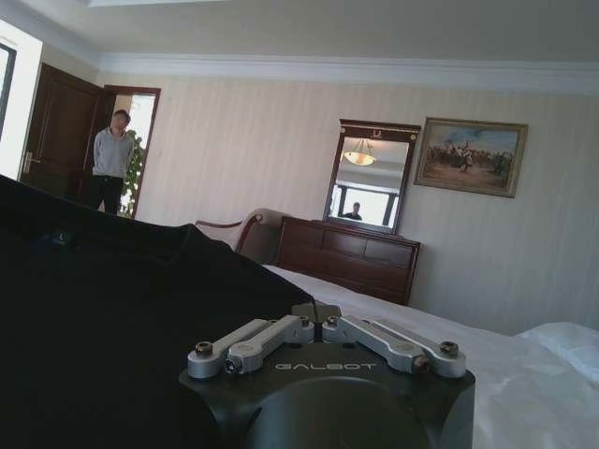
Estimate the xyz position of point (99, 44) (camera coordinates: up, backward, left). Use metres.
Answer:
(2.222, -4.419, 2.381)

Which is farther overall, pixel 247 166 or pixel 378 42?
pixel 247 166

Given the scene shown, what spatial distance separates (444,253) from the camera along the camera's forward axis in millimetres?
3140

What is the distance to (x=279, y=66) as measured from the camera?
383.4 cm

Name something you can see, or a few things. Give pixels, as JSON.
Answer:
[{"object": "black cloth", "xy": [113, 310]}]

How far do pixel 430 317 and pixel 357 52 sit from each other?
112.78 inches

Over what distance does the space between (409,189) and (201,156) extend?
7.508 feet

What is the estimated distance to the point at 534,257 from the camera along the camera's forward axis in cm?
289.1

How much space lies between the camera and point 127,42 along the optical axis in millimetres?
4207

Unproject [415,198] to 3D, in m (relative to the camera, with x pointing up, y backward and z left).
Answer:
(0.249, -3.258, -1.065)

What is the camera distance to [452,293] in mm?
3094

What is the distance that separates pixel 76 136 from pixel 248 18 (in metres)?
2.754

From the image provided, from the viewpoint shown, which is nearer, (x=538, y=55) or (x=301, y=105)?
(x=538, y=55)

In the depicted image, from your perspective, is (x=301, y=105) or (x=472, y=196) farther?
(x=301, y=105)

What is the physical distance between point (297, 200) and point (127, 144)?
7.962 ft

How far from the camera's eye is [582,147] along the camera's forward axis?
9.257ft

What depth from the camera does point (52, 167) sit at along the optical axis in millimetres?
4317

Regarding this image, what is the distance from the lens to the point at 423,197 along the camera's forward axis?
3232 mm
